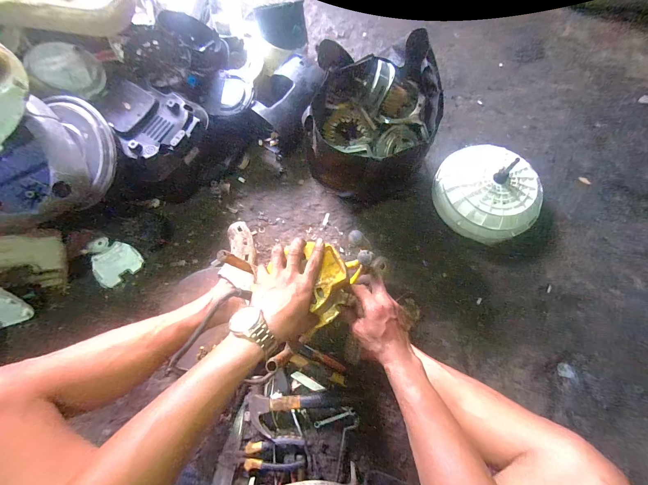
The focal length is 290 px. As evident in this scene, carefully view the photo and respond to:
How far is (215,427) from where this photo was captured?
68.6 cm

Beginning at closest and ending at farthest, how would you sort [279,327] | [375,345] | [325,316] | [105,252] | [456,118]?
[279,327], [375,345], [325,316], [105,252], [456,118]

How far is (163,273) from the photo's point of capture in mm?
805

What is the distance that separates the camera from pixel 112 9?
70.3 centimetres

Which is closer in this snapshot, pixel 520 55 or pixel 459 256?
pixel 459 256

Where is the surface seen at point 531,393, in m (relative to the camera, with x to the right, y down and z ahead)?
(0.512, 0.374, 0.722)

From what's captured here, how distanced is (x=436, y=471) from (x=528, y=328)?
56.5cm

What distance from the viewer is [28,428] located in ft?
1.248

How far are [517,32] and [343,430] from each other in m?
1.445

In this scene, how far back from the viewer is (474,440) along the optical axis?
18.67 inches

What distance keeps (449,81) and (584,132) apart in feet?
1.574

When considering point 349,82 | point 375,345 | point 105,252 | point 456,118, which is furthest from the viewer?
point 456,118

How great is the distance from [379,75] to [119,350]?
72.8cm

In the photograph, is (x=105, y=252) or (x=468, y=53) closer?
(x=105, y=252)

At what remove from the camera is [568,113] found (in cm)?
101.6

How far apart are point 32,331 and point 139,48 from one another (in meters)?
0.752

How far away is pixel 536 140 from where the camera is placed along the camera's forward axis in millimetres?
970

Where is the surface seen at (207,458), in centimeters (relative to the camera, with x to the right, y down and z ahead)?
(-26.3, 48.9, 66.0)

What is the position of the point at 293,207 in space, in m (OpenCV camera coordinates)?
(-0.094, -0.105, 0.887)

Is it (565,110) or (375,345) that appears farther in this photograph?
(565,110)

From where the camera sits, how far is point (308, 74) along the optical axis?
87.1 cm

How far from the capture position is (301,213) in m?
0.878

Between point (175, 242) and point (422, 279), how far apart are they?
27.47 inches
